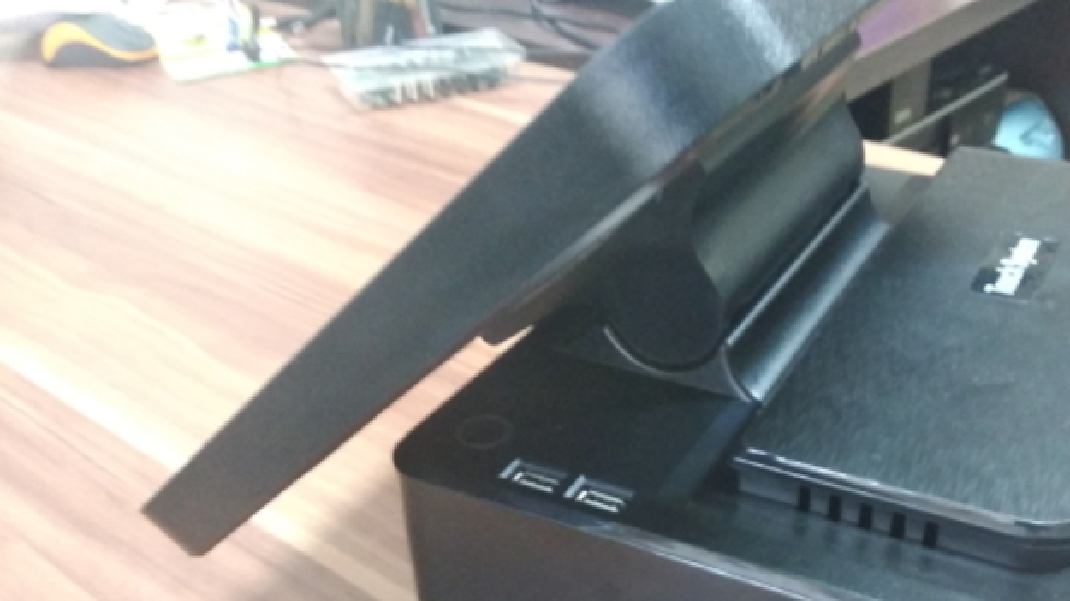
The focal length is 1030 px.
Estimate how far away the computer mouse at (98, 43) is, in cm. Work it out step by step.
Edges: (40, 40), (154, 40)
Real size ≈ 9.9 cm
Apparent size = 154 - 40 = 114 px
Depth = focal length × real size / apparent size = 1030 × 9.9 / 114 = 89.4 cm
